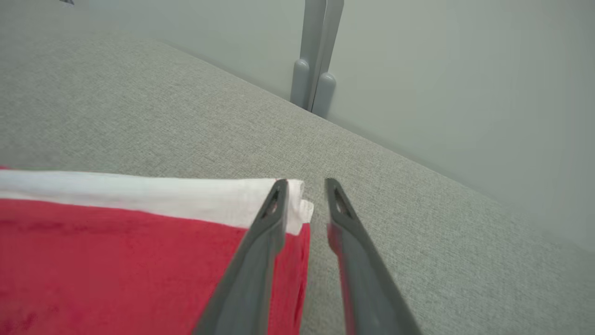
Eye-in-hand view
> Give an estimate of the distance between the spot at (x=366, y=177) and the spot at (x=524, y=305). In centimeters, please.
around 16.2 centimeters
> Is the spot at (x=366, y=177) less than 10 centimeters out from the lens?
no
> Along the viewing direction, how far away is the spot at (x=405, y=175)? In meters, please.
around 0.240 meters
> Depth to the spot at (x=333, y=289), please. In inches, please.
around 6.3 inches
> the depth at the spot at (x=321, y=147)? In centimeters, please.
around 24.0 centimeters
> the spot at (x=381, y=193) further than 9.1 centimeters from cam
yes
